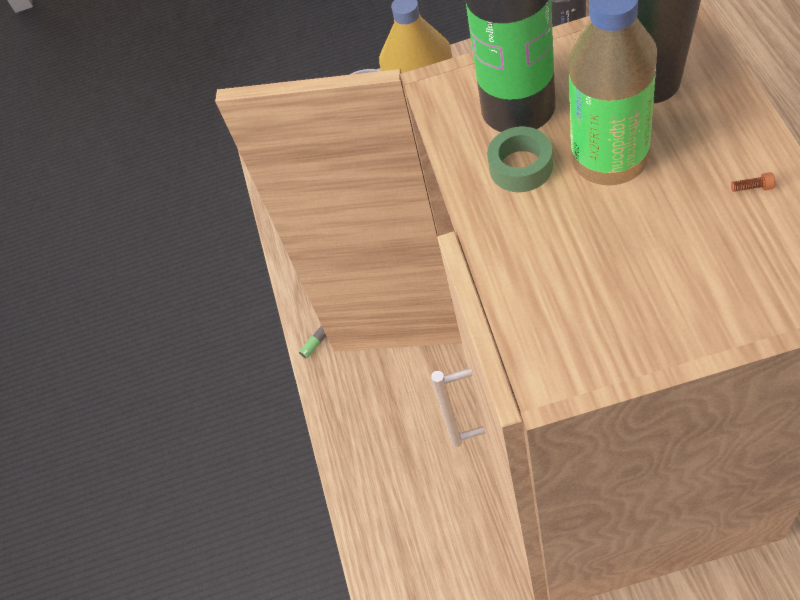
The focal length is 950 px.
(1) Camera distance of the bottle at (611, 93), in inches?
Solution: 24.9
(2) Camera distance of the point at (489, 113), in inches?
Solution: 29.5
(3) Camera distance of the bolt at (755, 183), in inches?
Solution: 26.8
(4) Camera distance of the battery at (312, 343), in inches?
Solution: 47.9
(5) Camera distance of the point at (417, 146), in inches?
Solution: 34.6
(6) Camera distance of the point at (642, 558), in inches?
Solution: 36.8
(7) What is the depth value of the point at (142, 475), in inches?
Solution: 85.9
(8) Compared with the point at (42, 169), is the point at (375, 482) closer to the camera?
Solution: Yep.
